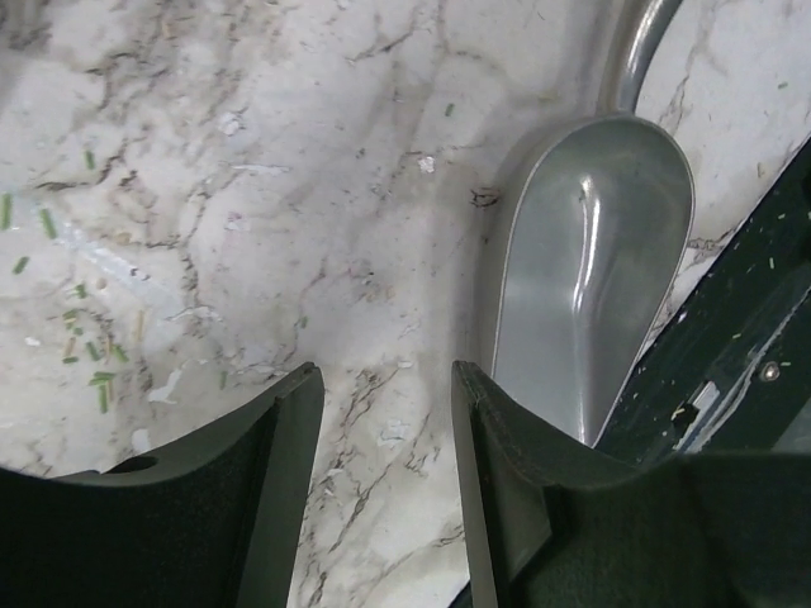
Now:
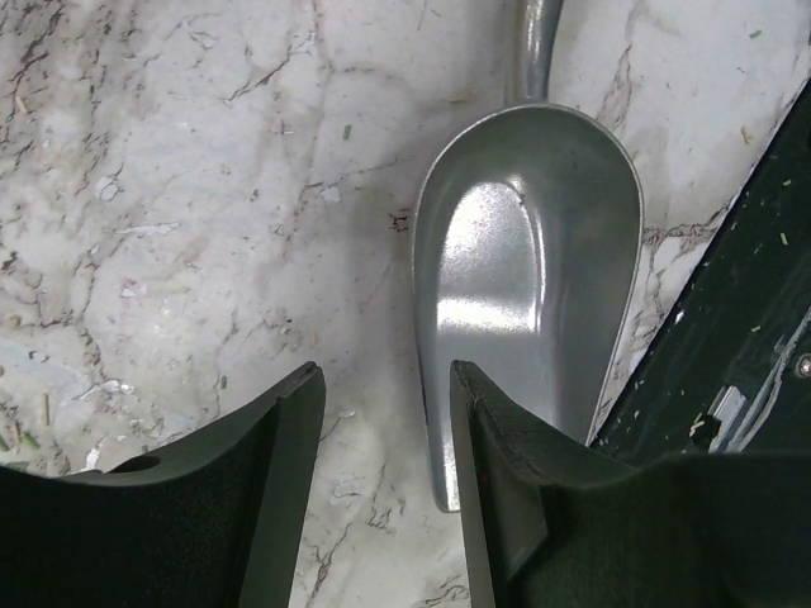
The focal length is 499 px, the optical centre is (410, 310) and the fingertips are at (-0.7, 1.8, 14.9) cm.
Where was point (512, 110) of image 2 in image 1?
[610, 120]
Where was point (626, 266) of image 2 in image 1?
[670, 266]
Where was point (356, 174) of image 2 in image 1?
[450, 149]
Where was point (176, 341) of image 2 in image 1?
[268, 277]
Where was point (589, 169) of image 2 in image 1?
[655, 179]
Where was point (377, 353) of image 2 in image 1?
[440, 313]
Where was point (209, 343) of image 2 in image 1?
[297, 284]
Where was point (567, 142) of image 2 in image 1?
[636, 154]
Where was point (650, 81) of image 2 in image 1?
[697, 110]
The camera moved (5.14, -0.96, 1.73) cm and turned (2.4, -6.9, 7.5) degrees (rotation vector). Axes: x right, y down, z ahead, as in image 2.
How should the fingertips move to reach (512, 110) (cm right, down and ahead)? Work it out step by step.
In image 1: (610, 120)
Lens distortion: small
Corrected for the turn = (610, 120) rotated by (-2.4, 6.9, -7.5) degrees = (652, 105)
Parallax in x = 652 - 512 = 140 px
Pixels from centre = 652 - 410 = 242 px
Depth = (focal length * move right - pixels from centre * move ahead) / parallax = (499 * 5.14 - 242 * 1.73) / 140 = (2564.86 - 418.66) / 140 = 2146.2 / 140 = 15.3 cm
Right of the camera = (x - centre x) * depth / focal length = (512 - 410) * 15.3 / 499 = 3.1 cm
Down from the camera = (y - centre y) * depth / focal length = (110 - 310) * 15.3 / 499 = -6.1 cm
Offset = (right, down, depth) - fingertips = (3.1, -6.1, 15.3) - (-0.7, 1.8, 14.9) = (3.8, -7.9, 0.4) cm
Would the fingertips close on that exact spot? no
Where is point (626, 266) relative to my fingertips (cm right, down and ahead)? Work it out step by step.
In image 1: (670, 266)
Lens distortion: small
Corrected for the turn = (670, 266) rotated by (-2.4, 6.9, -7.5) degrees = (743, 245)
Parallax in x = 743 - 626 = 117 px
Pixels from centre = 743 - 410 = 333 px
Depth = (focal length * move right - pixels from centre * move ahead) / parallax = (499 * 5.14 - 333 * 1.73) / 117 = (2564.86 - 576.09) / 117 = 1988.77 / 117 = 17.0 cm
Right of the camera = (x - centre x) * depth / focal length = (626 - 410) * 17.0 / 499 = 7.4 cm
Down from the camera = (y - centre y) * depth / focal length = (266 - 310) * 17.0 / 499 = -1.5 cm
Offset = (right, down, depth) - fingertips = (7.4, -1.5, 17.0) - (-0.7, 1.8, 14.9) = (8.1, -3.3, 2.1) cm
Would the fingertips close on that exact spot? no
